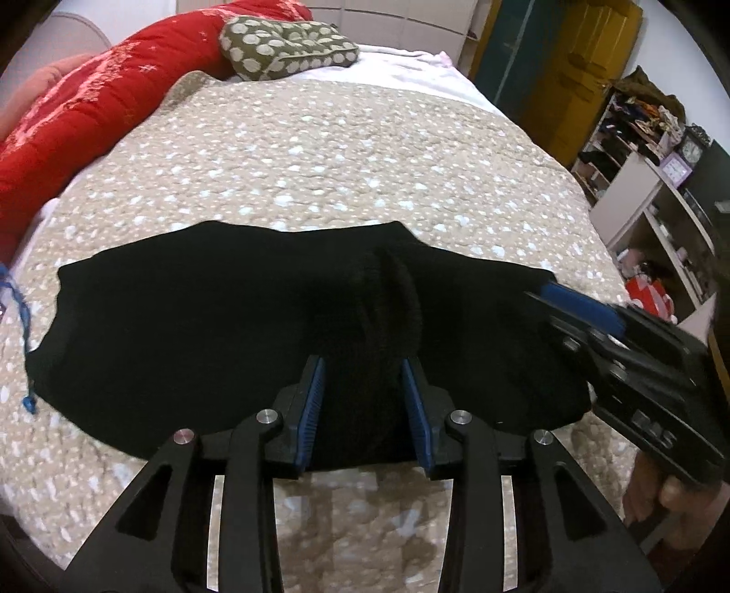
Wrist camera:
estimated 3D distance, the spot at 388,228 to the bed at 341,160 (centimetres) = 13.3
